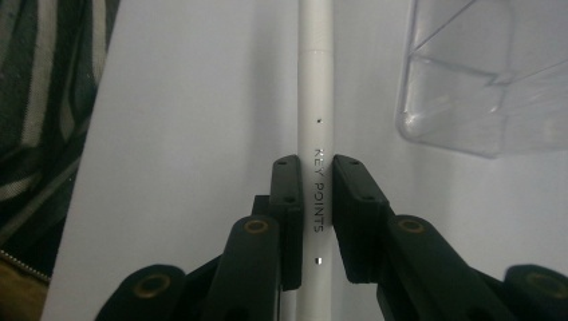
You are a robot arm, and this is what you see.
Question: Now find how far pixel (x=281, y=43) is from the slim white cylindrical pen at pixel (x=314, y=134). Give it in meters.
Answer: I'd say 0.065 m.

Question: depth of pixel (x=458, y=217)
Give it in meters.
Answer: 0.146 m or so.

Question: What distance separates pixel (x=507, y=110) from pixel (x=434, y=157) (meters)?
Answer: They're about 0.051 m apart.

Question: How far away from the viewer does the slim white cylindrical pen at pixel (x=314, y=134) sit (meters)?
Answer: I'd estimate 0.097 m.

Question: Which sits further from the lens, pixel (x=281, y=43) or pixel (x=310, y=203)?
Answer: Farther: pixel (x=281, y=43)

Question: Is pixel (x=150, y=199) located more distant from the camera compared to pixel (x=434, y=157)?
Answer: nope

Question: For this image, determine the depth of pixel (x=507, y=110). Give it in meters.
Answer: It's 0.155 m away.

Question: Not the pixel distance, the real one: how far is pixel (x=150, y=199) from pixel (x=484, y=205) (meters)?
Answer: They're about 0.162 m apart.

